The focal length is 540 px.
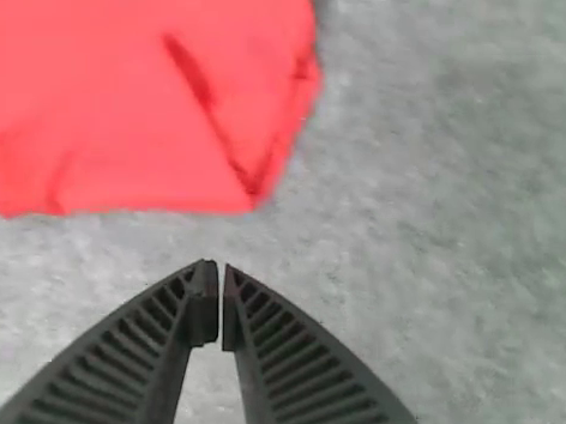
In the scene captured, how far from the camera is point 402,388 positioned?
0.280 m

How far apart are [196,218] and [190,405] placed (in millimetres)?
96

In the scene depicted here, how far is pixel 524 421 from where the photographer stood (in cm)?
28.1

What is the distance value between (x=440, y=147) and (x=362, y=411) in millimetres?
213

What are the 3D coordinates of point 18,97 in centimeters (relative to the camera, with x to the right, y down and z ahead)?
(-13.3, -5.8, 26.5)

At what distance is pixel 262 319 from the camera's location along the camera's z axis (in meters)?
0.115

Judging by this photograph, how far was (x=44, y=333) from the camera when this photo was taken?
0.281 m

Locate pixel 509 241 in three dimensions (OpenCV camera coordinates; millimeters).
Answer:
(114, 15, 281)

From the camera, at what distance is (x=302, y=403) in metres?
0.089

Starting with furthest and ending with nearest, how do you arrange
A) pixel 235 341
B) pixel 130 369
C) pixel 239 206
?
pixel 239 206 > pixel 235 341 > pixel 130 369

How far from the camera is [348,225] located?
28.0cm

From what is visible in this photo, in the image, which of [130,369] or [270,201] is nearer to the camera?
[130,369]

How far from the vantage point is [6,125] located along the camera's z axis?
0.866 feet

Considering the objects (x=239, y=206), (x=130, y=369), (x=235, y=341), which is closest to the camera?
(x=130, y=369)

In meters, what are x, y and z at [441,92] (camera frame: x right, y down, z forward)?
(0.080, -0.061, 0.277)

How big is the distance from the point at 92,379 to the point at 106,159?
0.188 m

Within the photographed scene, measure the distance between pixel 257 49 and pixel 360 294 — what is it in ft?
0.435

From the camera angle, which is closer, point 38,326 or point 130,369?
point 130,369

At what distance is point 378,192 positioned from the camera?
279 millimetres

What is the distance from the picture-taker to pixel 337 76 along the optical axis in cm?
27.7

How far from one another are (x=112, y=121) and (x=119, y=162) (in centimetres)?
2.0

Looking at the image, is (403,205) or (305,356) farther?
(403,205)

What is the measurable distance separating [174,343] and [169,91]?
0.173 m
